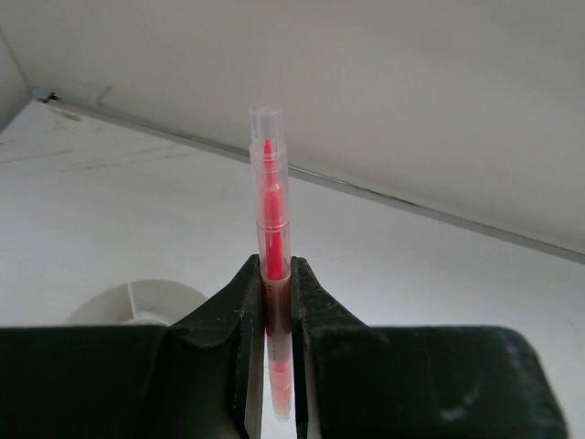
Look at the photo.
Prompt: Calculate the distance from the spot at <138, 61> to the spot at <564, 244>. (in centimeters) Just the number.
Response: 72.6

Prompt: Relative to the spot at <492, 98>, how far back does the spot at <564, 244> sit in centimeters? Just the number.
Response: 19.4

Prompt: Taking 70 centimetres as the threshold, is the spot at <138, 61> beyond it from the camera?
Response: No

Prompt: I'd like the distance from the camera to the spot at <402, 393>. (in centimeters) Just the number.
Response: 3.1

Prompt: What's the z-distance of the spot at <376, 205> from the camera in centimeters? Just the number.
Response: 55.1

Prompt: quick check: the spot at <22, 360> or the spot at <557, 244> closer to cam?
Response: spot at <22, 360>

